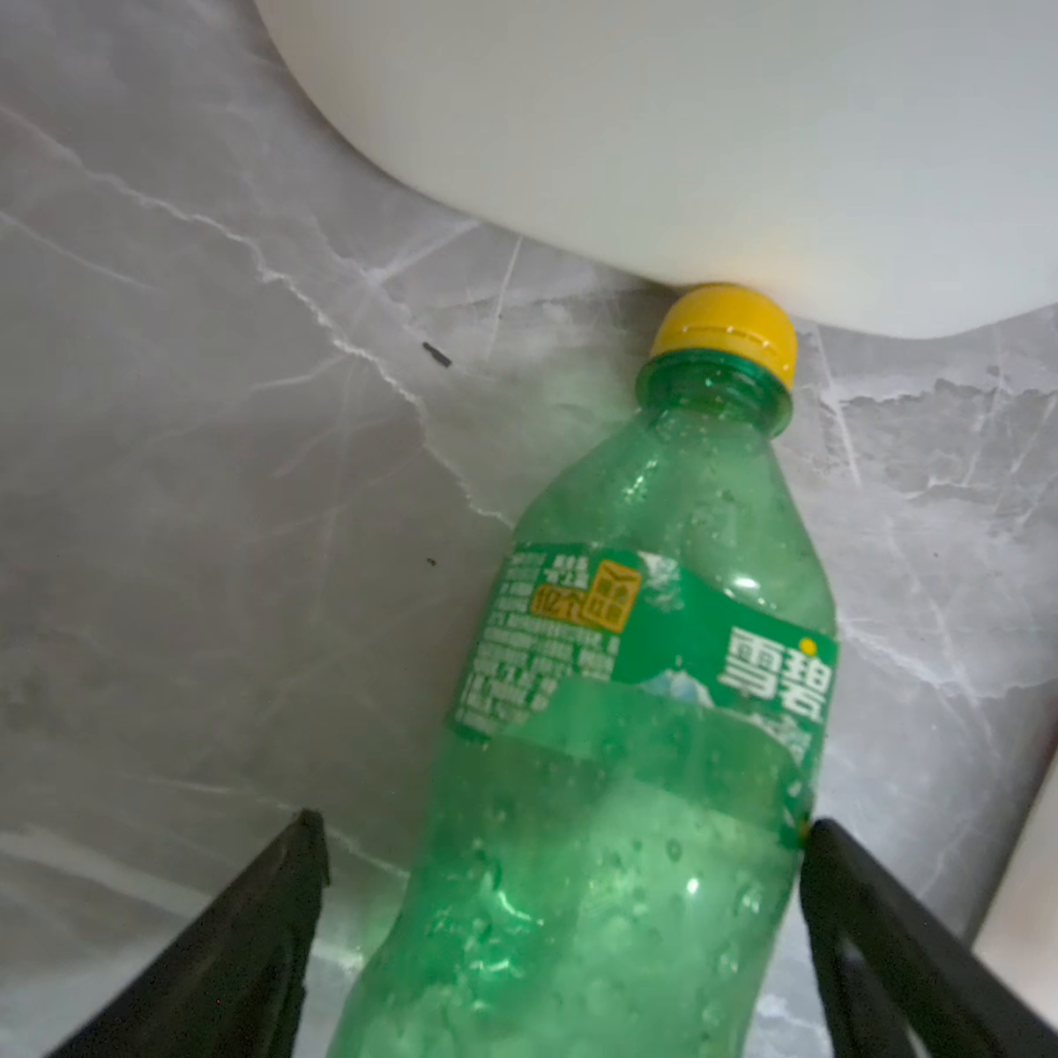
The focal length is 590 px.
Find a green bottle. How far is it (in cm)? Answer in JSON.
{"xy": [633, 733], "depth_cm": 7.9}
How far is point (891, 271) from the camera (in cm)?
11.2
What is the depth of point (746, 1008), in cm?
8.1
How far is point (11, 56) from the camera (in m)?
0.112
